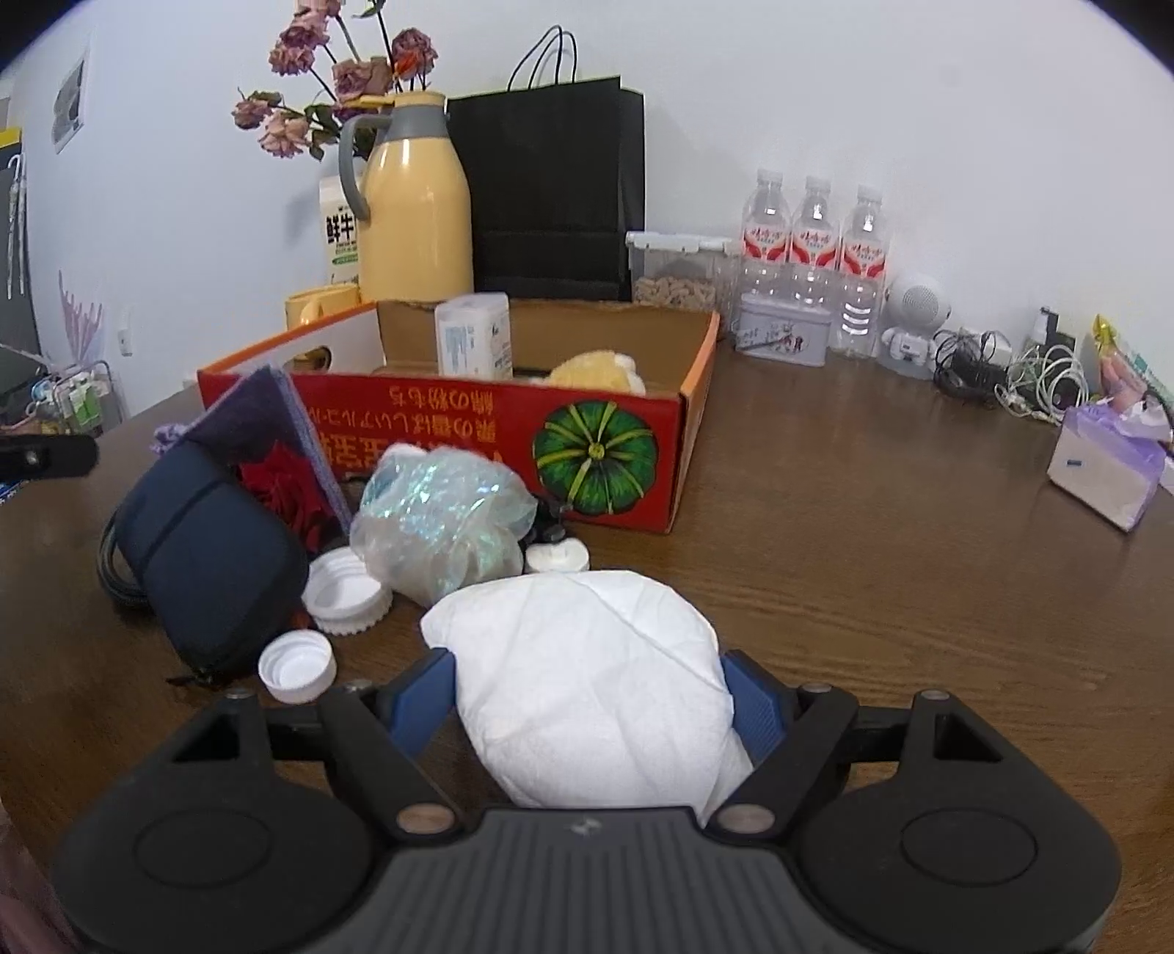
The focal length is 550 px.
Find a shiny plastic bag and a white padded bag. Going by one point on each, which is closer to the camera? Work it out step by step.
Shiny plastic bag: pixel (440, 519), depth ~ 18.5 cm
White padded bag: pixel (588, 674), depth ~ 12.8 cm
Compare the depths: 12.8 < 18.5
Closer: white padded bag
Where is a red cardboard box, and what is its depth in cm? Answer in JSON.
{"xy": [440, 433], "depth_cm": 27.0}
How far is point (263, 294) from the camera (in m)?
0.932
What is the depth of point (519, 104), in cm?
53.0
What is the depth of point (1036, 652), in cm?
19.1
